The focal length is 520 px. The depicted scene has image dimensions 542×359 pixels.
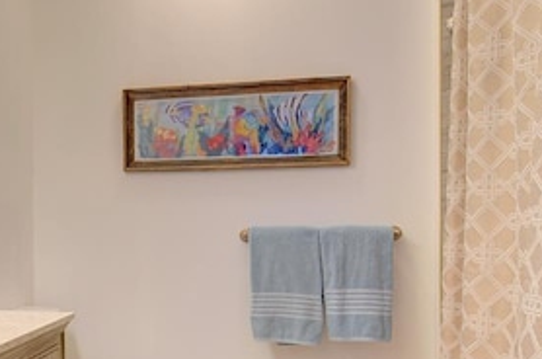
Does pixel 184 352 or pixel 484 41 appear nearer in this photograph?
pixel 484 41

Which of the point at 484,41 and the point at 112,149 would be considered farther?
the point at 112,149

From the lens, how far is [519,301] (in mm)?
1347

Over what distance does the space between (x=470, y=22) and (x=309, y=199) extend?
2.75 ft

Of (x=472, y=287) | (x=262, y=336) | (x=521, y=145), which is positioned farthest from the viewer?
(x=262, y=336)

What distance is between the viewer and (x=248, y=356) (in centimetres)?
225

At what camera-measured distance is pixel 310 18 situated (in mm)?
2371

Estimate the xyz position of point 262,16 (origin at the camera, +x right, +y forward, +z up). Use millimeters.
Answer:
(-69, 2370, 685)

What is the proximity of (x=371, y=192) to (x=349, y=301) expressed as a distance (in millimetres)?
466

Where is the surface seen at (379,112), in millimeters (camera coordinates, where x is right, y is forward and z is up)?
(408, 2349, 261)

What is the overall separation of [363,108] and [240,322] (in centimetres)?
104

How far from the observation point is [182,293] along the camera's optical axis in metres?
2.27

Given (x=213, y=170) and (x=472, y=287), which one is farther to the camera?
(x=213, y=170)

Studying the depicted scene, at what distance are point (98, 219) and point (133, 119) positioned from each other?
0.48 meters

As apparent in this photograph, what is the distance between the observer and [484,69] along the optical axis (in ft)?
5.87

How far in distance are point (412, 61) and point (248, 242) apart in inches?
38.8

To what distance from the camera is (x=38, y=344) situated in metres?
1.10

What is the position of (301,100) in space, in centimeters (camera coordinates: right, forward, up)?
(10, 232, 32)

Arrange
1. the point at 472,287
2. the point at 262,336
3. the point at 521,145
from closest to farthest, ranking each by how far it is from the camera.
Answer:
the point at 521,145, the point at 472,287, the point at 262,336

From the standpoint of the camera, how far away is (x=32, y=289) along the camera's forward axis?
222cm

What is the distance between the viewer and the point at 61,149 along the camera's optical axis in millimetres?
2313

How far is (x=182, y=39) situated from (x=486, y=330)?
5.35 feet

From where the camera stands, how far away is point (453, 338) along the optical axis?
6.38 ft
